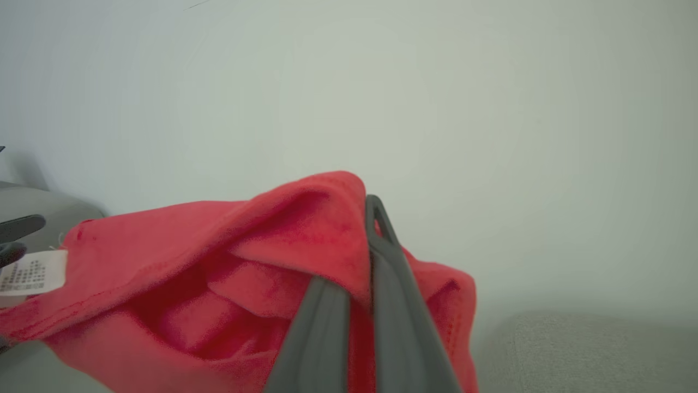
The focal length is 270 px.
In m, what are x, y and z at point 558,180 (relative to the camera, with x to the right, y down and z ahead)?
(0.302, -0.020, 0.388)

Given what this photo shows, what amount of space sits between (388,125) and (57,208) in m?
1.029

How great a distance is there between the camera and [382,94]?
0.449 meters

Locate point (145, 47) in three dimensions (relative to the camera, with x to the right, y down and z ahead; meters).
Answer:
(-0.473, -0.339, 0.607)

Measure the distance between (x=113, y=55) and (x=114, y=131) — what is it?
0.688ft

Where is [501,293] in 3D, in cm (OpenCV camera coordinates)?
(27.6, 18.2, 49.1)

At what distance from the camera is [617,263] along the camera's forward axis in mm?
392

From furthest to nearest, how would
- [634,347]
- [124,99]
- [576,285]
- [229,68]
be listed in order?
[124,99] → [229,68] → [576,285] → [634,347]

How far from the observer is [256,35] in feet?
1.652

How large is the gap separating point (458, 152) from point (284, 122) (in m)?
0.340

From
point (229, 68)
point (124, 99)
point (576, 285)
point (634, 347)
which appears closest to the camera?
point (634, 347)

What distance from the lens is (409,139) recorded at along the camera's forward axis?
459 mm

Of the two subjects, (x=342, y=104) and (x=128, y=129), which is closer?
(x=342, y=104)

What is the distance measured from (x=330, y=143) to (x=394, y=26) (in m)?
0.224

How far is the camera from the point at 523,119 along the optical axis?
1.245 feet

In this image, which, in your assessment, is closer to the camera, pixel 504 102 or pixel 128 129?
pixel 504 102

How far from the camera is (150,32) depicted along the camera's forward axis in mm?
586

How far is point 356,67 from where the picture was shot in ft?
1.477

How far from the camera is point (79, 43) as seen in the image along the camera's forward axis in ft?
2.162

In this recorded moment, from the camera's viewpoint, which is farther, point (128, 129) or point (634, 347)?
point (128, 129)

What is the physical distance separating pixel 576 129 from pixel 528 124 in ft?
0.189

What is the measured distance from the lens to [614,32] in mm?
303

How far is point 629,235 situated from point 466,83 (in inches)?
12.51
